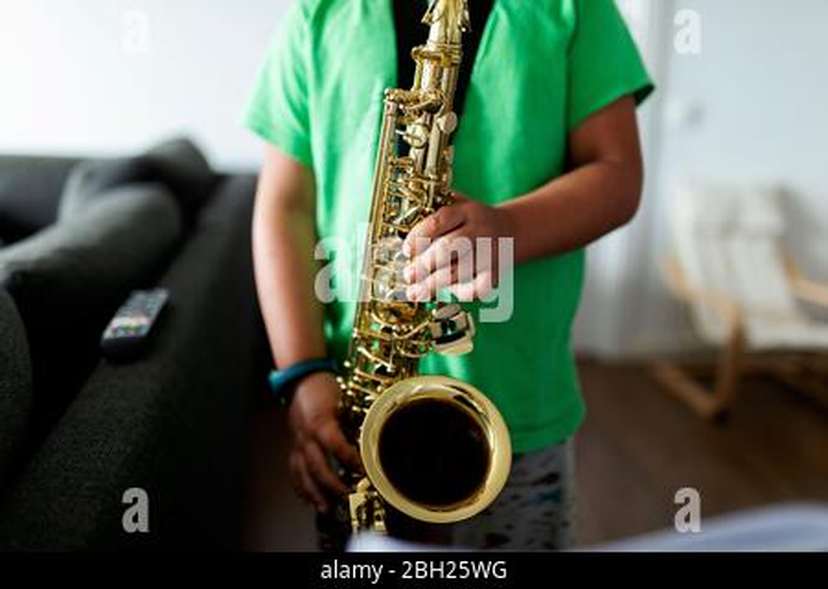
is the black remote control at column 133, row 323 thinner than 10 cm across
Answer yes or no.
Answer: yes
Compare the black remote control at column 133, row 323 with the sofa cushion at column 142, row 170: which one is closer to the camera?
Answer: the black remote control
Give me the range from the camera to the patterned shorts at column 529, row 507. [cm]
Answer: 101.8 cm
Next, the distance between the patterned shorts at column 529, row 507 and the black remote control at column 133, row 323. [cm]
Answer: 49.1 cm
